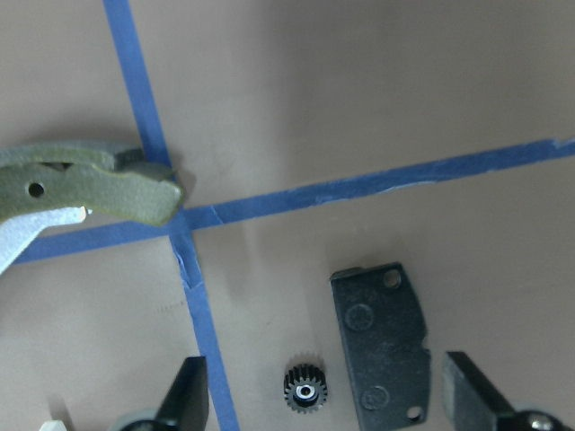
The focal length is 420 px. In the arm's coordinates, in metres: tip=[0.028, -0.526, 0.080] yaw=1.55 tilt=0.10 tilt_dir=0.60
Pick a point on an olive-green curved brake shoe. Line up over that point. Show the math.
Olive-green curved brake shoe: at (99, 183)
Going straight down, the gripper lands at: (310, 316)
Gap right in the picture ≈ -0.085 m
Gap up in the picture ≈ 0.071 m
Picture right, in the arm's axes = (cos(yaw), sin(yaw)) = (cos(1.55), sin(1.55)) = (0.021, 1.000)
Picture up, in the arm's axes = (-sin(yaw), cos(yaw)) = (-1.000, 0.021)
Move = gap right · picture right + gap up · picture up = -0.085 · (0.021, 1.000) + 0.071 · (-1.000, 0.021) = (-0.073, -0.084) m
New position = tip + move = (0.028, -0.526) + (-0.073, -0.084) = (-0.045, -0.610) m
Distance to move = √((-0.073)² + (-0.084)²) = 0.111 m
Lined up before moving (within 0.02 m)? 0.111 ≥ 0.02, so no
